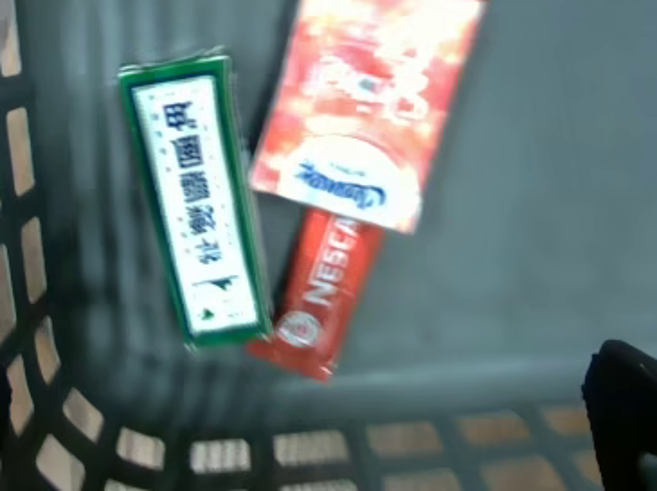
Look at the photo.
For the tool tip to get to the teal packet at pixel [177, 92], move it 0.036 m left, 0.016 m up and 0.096 m forward.
